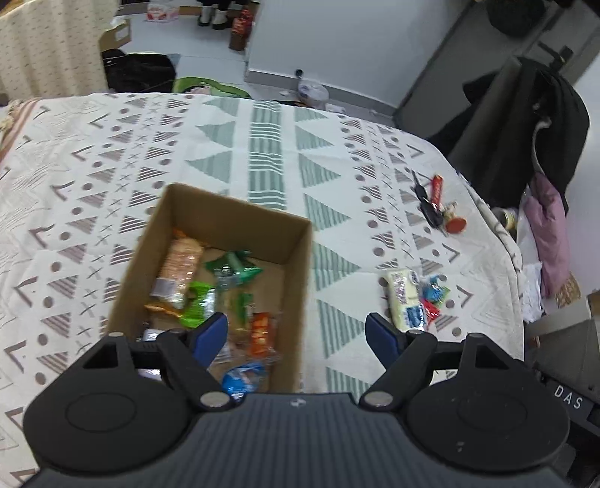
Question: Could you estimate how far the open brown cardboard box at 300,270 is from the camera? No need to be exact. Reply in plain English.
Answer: 26 cm or so.

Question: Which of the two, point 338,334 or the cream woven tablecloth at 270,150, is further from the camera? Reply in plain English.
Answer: It would be the cream woven tablecloth at 270,150.

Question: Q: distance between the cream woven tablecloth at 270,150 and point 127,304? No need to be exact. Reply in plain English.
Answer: Roughly 34 cm in a straight line.

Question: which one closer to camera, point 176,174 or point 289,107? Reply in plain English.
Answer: Point 176,174, by the look of it.

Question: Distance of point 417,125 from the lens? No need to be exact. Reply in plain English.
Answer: Maybe 132 cm.

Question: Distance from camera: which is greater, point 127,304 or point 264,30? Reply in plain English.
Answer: My answer is point 264,30.

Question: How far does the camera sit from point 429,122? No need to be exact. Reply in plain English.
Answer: It's about 124 cm away.

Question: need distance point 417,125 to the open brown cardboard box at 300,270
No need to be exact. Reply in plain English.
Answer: That's roughly 144 cm.

